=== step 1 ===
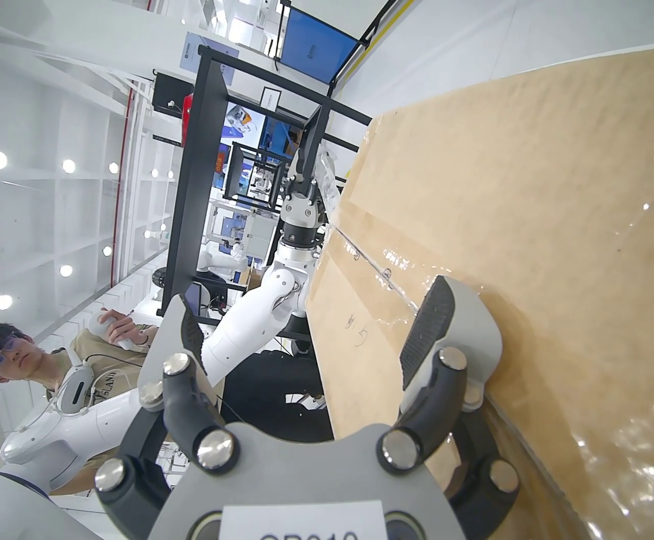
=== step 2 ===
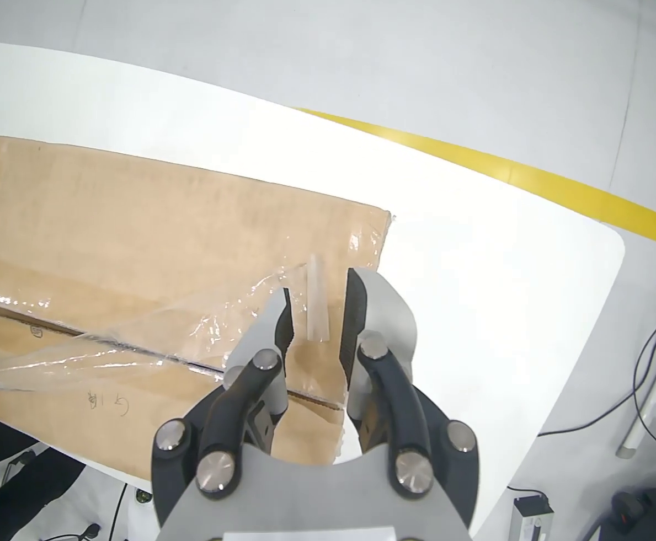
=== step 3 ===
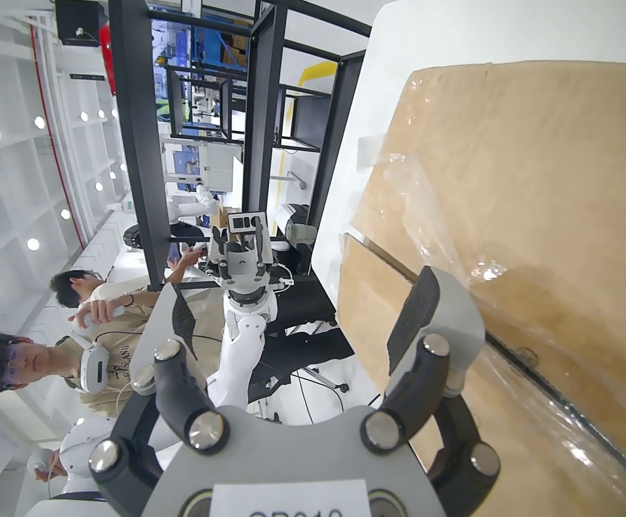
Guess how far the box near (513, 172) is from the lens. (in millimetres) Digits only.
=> 106
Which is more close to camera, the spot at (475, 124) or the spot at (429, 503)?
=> spot at (429, 503)
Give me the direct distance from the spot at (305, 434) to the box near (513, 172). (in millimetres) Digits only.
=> 141
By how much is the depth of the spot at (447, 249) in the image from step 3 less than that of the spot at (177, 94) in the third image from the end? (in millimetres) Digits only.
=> 2969
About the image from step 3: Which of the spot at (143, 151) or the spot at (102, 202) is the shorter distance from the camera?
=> spot at (143, 151)
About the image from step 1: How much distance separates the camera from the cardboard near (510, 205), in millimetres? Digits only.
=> 93
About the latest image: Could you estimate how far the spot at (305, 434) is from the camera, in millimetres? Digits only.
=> 63
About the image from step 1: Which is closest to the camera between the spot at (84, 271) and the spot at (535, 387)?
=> spot at (535, 387)
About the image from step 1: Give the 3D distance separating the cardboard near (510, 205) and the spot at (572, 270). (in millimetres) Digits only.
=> 33
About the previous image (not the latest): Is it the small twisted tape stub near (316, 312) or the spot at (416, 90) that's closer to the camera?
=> small twisted tape stub near (316, 312)
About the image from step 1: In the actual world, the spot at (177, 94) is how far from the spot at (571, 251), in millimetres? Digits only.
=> 4293
